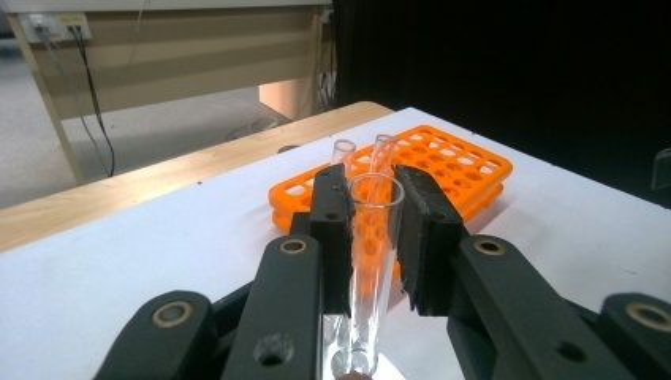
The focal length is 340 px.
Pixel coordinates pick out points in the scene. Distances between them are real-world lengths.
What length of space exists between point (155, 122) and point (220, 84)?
2.220 feet

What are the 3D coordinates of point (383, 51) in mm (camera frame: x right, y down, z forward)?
(199, -568, 1404)

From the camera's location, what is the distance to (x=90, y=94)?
1222 mm

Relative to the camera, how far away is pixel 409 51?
1316 mm

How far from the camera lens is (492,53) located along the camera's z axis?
1069mm

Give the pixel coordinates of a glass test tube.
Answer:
[369, 262]

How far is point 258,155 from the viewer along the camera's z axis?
48.2 cm

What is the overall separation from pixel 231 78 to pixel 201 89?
5.87 inches

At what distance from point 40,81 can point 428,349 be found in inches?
57.78

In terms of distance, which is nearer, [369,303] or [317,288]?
[317,288]

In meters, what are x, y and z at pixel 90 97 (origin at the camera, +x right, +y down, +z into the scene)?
(-0.897, -0.341, 1.251)

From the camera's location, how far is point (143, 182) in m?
0.410

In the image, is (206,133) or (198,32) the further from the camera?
(206,133)

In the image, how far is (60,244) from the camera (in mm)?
296

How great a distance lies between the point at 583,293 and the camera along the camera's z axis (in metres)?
0.292

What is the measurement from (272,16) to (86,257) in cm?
153.4

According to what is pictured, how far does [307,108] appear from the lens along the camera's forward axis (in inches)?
76.24

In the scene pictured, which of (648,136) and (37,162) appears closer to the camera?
(648,136)
